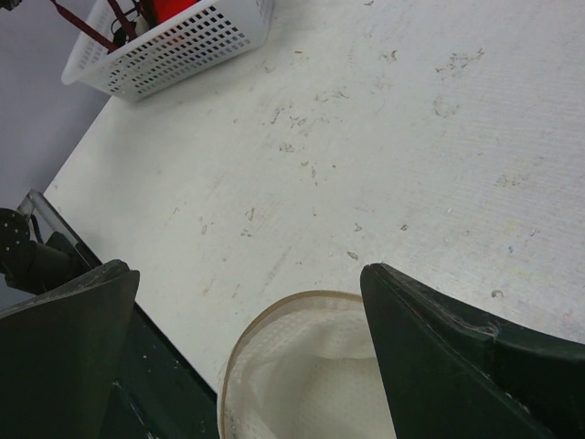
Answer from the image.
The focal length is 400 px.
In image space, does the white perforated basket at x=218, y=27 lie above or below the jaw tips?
Above.
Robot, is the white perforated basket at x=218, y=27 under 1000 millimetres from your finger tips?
Yes.
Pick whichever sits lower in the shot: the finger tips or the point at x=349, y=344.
The point at x=349, y=344.
